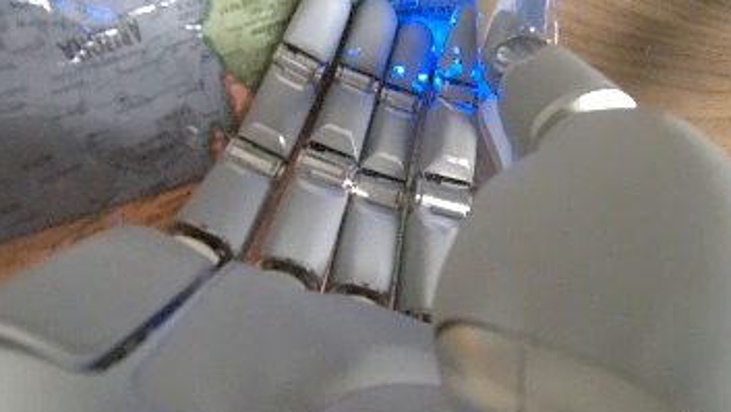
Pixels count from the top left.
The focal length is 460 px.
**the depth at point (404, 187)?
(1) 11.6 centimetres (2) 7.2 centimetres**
(1) 11.6 centimetres

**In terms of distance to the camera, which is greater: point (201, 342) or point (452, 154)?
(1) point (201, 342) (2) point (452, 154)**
(2) point (452, 154)

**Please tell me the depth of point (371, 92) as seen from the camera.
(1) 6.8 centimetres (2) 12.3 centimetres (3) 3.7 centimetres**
(2) 12.3 centimetres

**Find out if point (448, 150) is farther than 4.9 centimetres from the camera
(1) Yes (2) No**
(1) Yes

